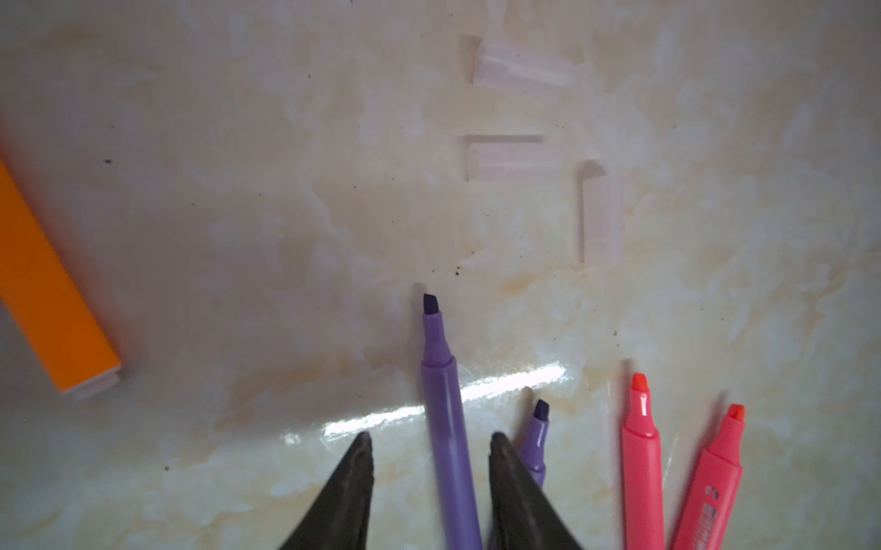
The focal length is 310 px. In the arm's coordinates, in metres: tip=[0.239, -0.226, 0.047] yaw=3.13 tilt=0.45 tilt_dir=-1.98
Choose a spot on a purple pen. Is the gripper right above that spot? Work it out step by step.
Purple pen: pixel (438, 369)
Where the gripper would land: (414, 392)
Gap right in the picture ≈ 0.009 m
Gap up in the picture ≈ 0.012 m
Picture right, in the arm's axes = (cos(yaw), sin(yaw)) = (cos(3.13), sin(3.13)) = (-1.000, 0.012)
Picture up, in the arm's axes = (-sin(yaw), cos(yaw)) = (-0.012, -1.000)
Move = gap right × picture right + gap up × picture up = 0.009 × (-1.000, 0.012) + 0.012 × (-0.012, -1.000) = (-0.009, -0.012) m
Goal = tip + move = (0.239, -0.226) + (-0.009, -0.012) = (0.230, -0.238) m
Distance to move = √((-0.009)² + (-0.012)²) = 0.015 m
Lined up (within 0.02 m)? 0.015 < 0.02, so yes
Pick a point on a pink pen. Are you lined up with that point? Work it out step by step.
Pink pen: pixel (640, 438)
Where the gripper would land: (414, 392)
Gap right in the picture ≈ 0.103 m
Gap up in the picture ≈ -0.024 m
Picture right, in the arm's axes = (cos(yaw), sin(yaw)) = (cos(3.13), sin(3.13)) = (-1.000, 0.012)
Picture up, in the arm's axes = (-sin(yaw), cos(yaw)) = (-0.012, -1.000)
Move = gap right × picture right + gap up × picture up = 0.103 × (-1.000, 0.012) + (-0.024) × (-0.012, -1.000) = (-0.103, 0.025) m
Goal = tip + move = (0.239, -0.226) + (-0.103, 0.025) = (0.136, -0.201) m
Distance to move = √((-0.103)² + 0.025²) = 0.106 m
Lined up (within 0.02 m)? 0.106 ≥ 0.02, so no
